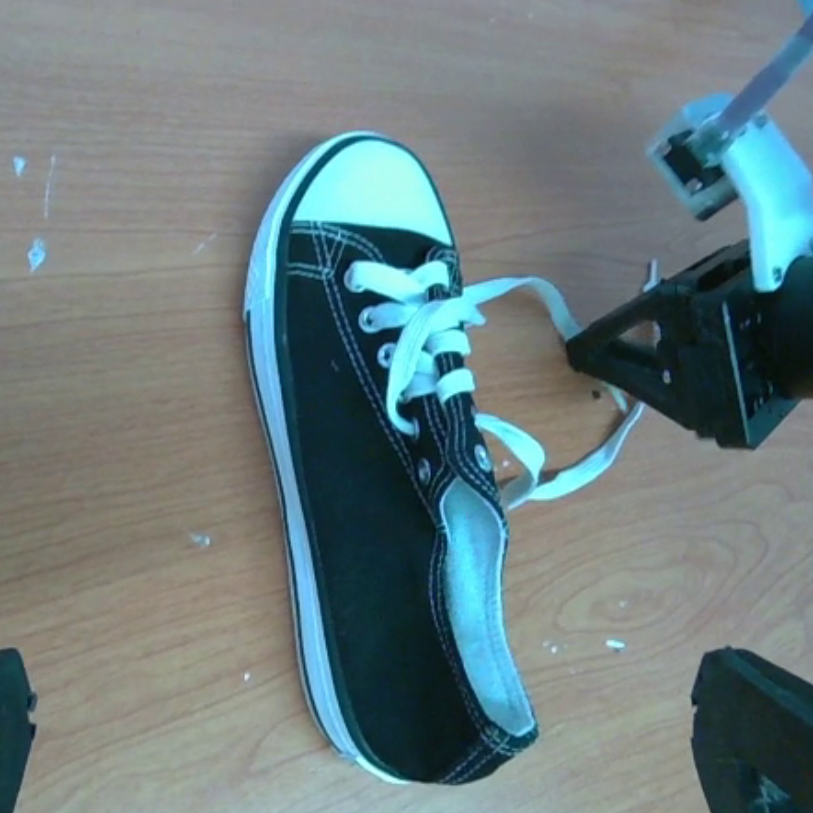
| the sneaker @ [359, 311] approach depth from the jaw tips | 19.8 cm |
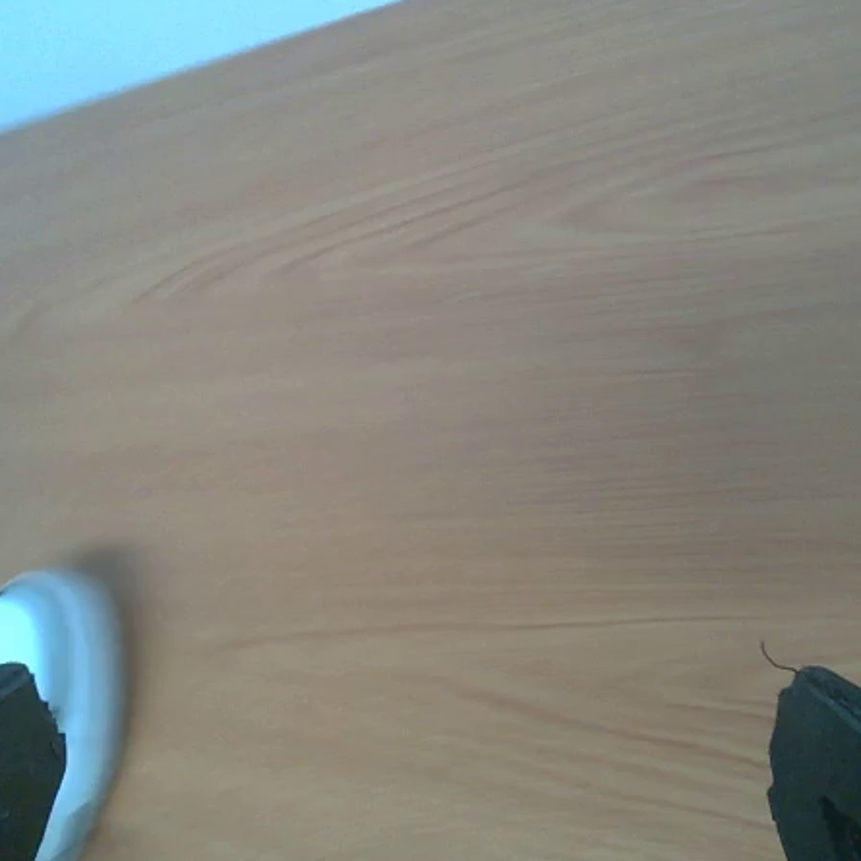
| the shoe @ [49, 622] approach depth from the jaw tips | 16.6 cm |
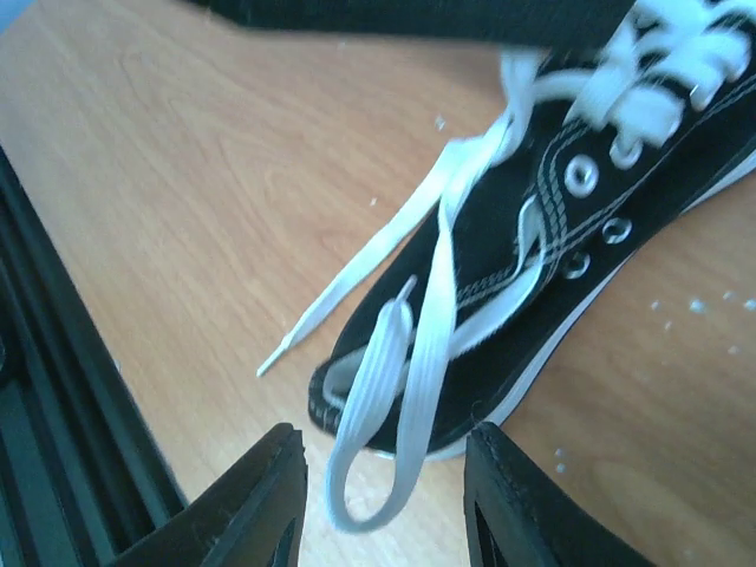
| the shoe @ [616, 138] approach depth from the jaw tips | 5.7 cm |
